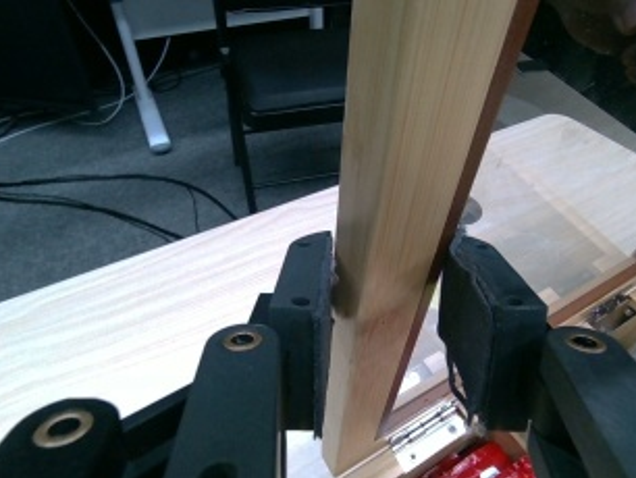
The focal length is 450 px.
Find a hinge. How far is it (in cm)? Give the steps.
Location: (435, 431)
Opposite edges: (417, 418), (437, 449)
Size in the image = √((437 - 417)² + (449 - 418)²) = 37 px
True size ≈ 1.6 cm
Distance = focal length · true size / size in the image = 450 · 1.6 / 37 = 19.5 cm
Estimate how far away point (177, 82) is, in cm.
195.2
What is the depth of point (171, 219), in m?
1.354
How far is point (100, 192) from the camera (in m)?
1.427
